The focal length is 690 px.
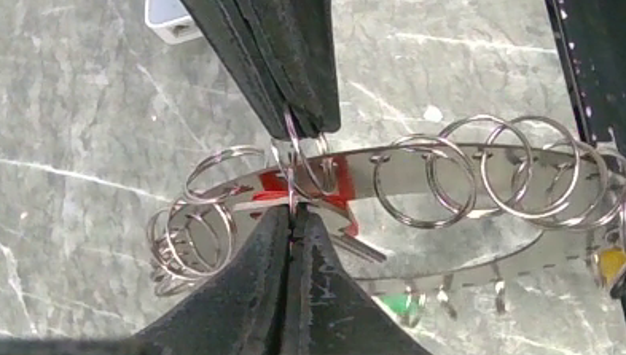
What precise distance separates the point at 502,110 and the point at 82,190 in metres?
0.267

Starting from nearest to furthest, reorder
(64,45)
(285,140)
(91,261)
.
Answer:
(285,140) → (91,261) → (64,45)

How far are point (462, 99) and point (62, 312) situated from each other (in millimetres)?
268

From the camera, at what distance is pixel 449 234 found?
0.356 m

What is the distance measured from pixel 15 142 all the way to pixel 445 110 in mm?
300

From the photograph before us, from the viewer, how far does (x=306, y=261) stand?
109 mm

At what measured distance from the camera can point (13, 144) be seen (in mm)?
482

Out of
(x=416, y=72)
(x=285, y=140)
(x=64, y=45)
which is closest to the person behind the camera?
(x=285, y=140)

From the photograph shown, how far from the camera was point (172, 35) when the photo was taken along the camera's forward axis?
45.4 centimetres

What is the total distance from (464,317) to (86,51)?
1.054ft

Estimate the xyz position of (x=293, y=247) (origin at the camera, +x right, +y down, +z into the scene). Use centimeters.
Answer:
(-0.3, 1.2, 11.8)

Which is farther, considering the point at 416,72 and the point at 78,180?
the point at 78,180

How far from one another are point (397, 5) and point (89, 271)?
9.74 inches

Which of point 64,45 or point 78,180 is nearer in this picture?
point 78,180

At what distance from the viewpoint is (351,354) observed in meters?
0.075

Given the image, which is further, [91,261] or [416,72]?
[91,261]

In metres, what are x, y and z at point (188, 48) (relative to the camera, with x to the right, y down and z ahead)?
(-0.083, -0.087, 0.458)

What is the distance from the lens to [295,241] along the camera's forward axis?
12.2 cm

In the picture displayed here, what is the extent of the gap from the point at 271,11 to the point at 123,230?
32.6 centimetres

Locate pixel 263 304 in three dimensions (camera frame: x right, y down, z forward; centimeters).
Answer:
(-0.6, 1.7, 9.2)

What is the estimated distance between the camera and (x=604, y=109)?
349 millimetres

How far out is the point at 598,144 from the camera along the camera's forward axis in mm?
337

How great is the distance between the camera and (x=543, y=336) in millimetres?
325
